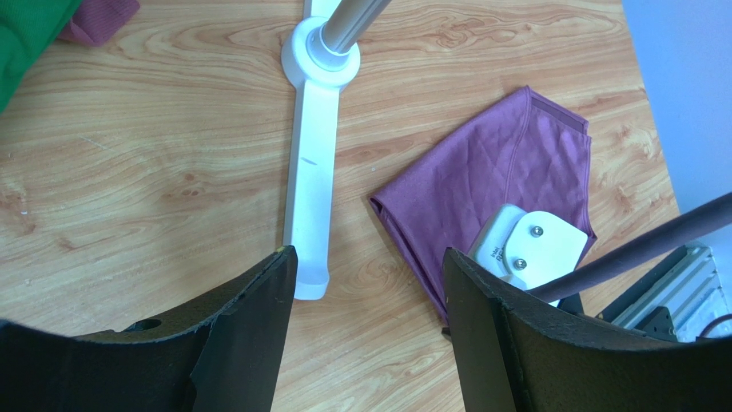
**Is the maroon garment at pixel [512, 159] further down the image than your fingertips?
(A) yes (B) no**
(B)

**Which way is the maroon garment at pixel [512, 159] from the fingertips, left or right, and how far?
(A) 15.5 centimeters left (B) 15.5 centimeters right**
(B)

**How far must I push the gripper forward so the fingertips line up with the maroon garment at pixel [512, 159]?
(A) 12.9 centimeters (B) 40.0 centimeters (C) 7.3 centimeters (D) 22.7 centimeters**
(D)

